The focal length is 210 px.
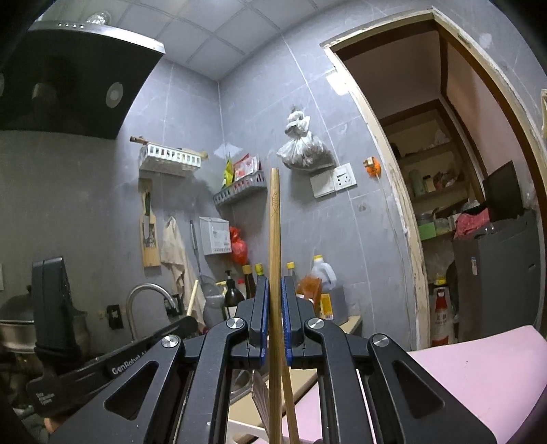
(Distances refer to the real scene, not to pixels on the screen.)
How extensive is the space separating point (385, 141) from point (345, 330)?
0.643 m

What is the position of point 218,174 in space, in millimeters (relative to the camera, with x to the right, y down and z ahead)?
(-271, -276, 1035)

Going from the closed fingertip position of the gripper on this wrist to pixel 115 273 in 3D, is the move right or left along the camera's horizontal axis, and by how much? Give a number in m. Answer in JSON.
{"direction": "left", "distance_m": 0.517}

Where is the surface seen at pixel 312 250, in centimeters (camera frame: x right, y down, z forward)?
(15.4, 8.6, 77.9)

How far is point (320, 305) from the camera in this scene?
0.646m

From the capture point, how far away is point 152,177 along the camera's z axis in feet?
2.418

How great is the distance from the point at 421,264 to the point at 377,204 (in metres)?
0.254

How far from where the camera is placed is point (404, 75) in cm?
127.3

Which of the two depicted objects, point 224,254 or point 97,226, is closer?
point 97,226

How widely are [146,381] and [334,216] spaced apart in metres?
0.738

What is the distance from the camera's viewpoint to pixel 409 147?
1.566 meters

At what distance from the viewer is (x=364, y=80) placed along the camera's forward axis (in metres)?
1.428

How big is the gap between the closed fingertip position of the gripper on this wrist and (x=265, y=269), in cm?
78.9

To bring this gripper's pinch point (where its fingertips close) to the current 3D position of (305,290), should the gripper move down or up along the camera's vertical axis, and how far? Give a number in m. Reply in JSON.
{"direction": "down", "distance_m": 0.172}

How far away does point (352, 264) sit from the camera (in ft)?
2.241

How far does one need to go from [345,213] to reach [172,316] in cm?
72.4

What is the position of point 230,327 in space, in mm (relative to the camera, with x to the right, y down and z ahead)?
(-16, 39, 74)

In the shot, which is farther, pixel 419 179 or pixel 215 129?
pixel 419 179

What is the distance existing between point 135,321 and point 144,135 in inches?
29.42

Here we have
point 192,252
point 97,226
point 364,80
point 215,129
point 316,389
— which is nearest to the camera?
point 316,389

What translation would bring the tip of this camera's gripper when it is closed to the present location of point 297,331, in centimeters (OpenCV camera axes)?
(0.9, 0.4, -5.5)

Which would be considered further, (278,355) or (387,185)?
(387,185)

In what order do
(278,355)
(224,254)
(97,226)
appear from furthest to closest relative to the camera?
(224,254)
(97,226)
(278,355)

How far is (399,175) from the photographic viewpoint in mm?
604

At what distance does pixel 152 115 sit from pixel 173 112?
0.426 ft

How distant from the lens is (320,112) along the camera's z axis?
75.7cm

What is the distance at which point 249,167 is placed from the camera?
35.05 inches
